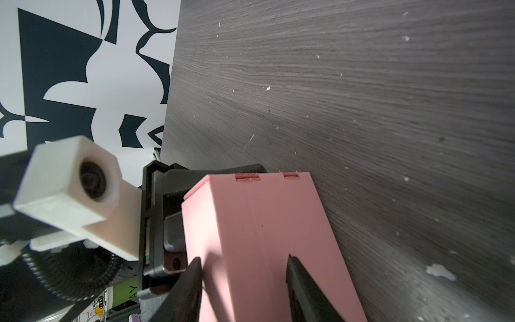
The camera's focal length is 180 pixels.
Q: left/right distance from the fingertips to the pink box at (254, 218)
A: 0.006 m to the right
Q: Tell me whether the hand should shift up or down, as the wrist camera sees it, to point at the pink box.
A: up
Q: How far forward must the end effector still travel before its fingertips come level with the pink box?
A: around 0.017 m
